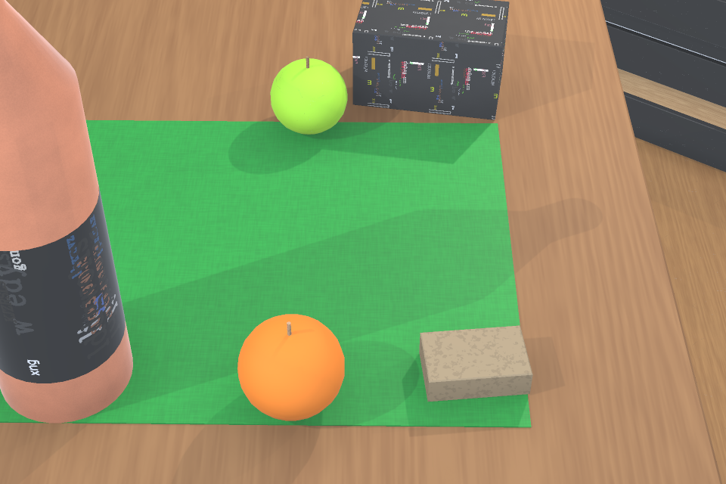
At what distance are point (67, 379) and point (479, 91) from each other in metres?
0.42

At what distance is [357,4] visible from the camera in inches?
44.83

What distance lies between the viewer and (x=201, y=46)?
3.573 ft

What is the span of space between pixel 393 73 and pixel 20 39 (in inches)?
16.76

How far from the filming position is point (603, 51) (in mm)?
1084

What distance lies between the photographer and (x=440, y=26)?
982 millimetres

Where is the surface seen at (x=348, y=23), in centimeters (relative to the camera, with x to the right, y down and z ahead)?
(-1.4, -20.0, 111.6)

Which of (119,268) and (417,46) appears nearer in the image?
(119,268)

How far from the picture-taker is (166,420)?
2.584ft

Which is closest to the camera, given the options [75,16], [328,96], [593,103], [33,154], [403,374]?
[33,154]

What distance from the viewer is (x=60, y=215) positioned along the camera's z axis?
67.5 cm

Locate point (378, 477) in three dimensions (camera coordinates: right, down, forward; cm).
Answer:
(1.0, 14.6, 75.7)

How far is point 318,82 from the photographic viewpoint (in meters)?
0.96

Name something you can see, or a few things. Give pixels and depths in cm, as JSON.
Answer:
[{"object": "box", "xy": [475, 363], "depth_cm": 79.5}]

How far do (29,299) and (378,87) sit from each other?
0.40 metres

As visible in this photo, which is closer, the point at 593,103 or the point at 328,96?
the point at 328,96

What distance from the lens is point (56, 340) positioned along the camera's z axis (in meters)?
0.73

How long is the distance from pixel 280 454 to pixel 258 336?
7.6 centimetres
